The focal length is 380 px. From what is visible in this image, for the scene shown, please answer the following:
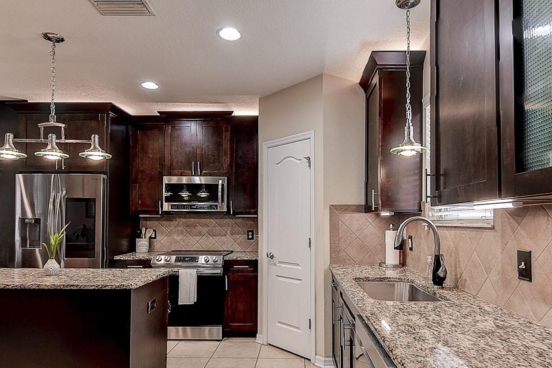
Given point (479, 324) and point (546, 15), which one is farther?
point (479, 324)

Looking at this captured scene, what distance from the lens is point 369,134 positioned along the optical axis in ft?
11.2

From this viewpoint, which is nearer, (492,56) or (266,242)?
(492,56)

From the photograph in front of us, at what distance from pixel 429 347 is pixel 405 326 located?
25 cm

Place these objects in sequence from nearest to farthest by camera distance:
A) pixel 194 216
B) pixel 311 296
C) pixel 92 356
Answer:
1. pixel 92 356
2. pixel 311 296
3. pixel 194 216

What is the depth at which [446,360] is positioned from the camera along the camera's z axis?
1.03m

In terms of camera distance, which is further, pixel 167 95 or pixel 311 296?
pixel 167 95

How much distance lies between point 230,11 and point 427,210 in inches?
75.5

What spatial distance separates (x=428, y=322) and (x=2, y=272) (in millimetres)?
2956

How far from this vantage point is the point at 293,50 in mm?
3109

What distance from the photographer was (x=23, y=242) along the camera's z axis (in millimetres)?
4048

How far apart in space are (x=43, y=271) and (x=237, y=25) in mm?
2222

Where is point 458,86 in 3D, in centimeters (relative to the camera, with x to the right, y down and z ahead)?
(68, -36, 146)

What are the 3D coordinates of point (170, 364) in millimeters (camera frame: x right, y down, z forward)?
(-970, 1656, 3361)

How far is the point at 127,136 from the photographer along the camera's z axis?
4802mm

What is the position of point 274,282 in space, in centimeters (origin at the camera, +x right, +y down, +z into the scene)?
(-1, 104, 390)

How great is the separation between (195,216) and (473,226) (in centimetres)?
372

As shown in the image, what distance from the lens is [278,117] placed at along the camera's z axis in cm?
403

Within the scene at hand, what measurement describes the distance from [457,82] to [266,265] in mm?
2923

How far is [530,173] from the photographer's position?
983 mm

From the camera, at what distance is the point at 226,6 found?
2.50 meters

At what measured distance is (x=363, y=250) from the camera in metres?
3.47

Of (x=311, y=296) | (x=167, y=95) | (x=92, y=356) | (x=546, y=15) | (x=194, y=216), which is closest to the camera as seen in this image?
(x=546, y=15)
